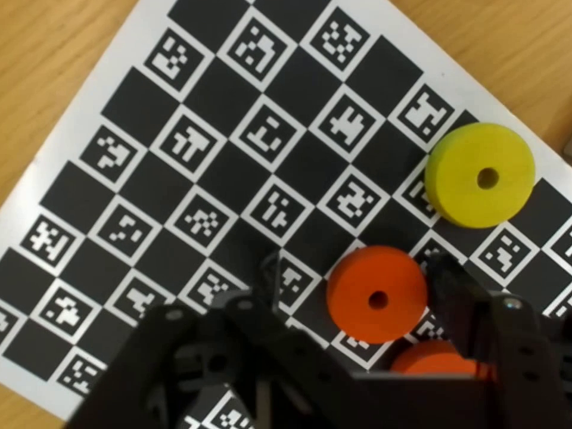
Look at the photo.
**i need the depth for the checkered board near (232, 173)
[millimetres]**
That's 157 millimetres.

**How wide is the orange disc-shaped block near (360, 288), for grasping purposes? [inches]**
It measures about 1.4 inches.

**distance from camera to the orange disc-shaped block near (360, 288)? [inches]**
The orange disc-shaped block near (360, 288) sits about 6.2 inches away.

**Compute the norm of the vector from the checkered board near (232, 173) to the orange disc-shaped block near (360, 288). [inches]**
approx 2.4 inches

